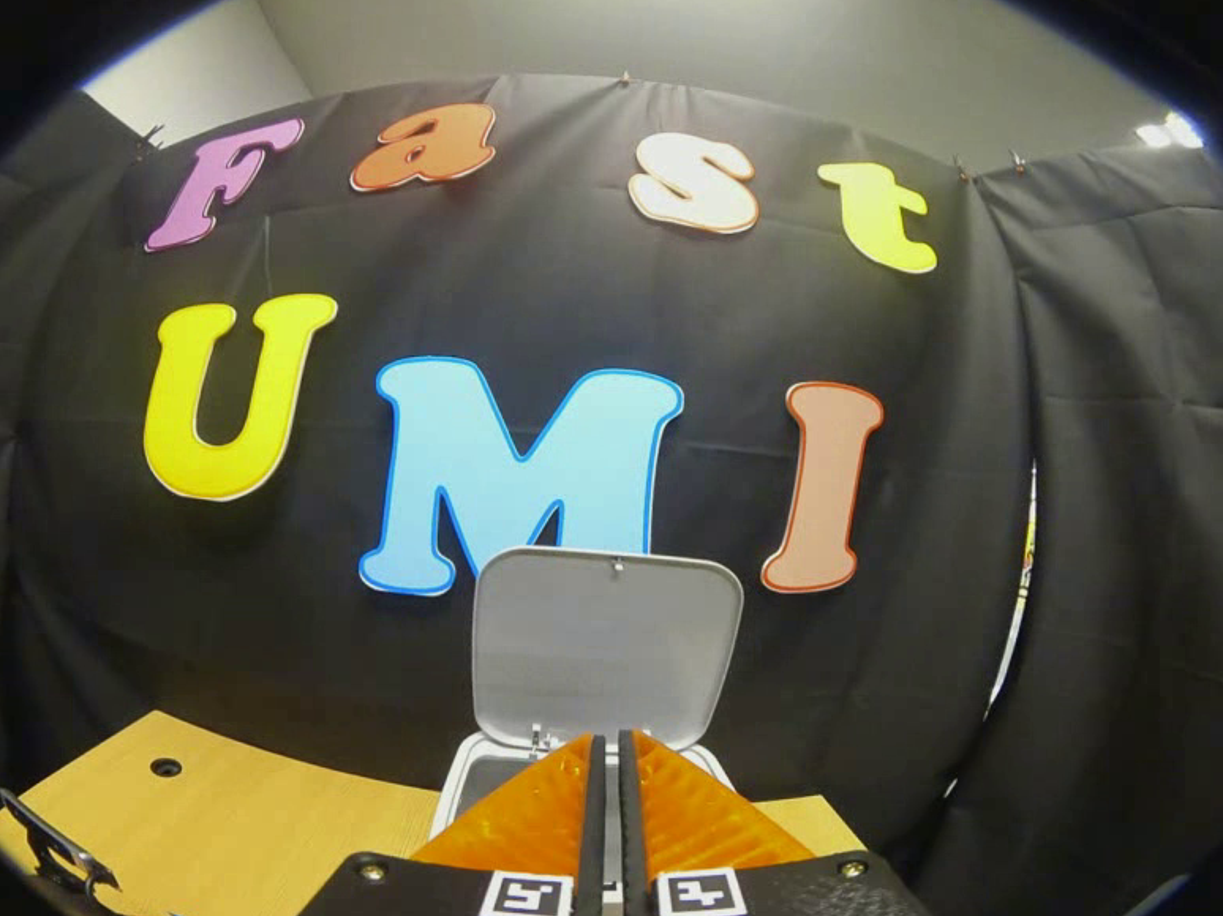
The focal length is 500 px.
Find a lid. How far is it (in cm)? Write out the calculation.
Pixel: (599, 627)
Edge pixels: (472, 645), (730, 650)
Size in the image = sqrt((730 - 472)^2 + (650 - 645)^2) = 258 px
Actual size ≈ 19.1 cm
Distance from the camera = focal length * actual size / size in the image = 500 * 19.1 / 258 = 37.0 cm
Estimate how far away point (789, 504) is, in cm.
57.4
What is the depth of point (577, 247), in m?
0.530
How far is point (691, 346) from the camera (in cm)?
54.8
